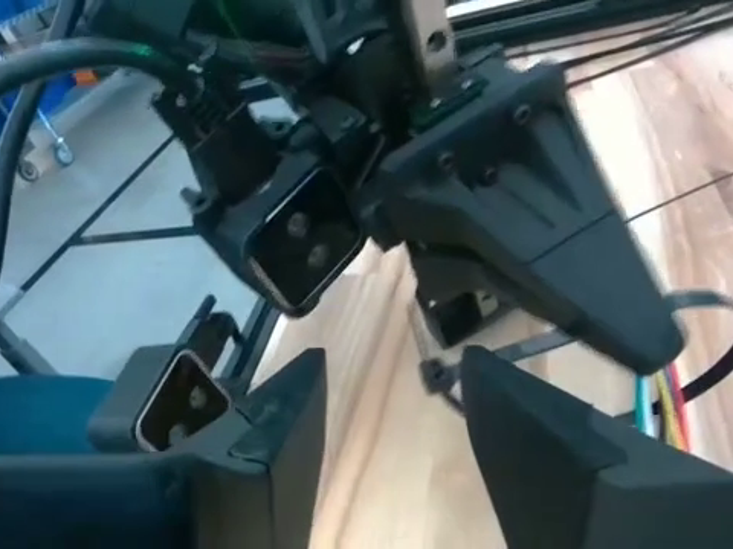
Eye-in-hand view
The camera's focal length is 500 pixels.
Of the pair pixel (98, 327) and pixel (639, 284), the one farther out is pixel (98, 327).
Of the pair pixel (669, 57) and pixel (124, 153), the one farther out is pixel (124, 153).
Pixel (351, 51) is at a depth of 13.2 cm.
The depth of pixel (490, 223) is 13.1 cm.
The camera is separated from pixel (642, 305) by 11.8 cm.
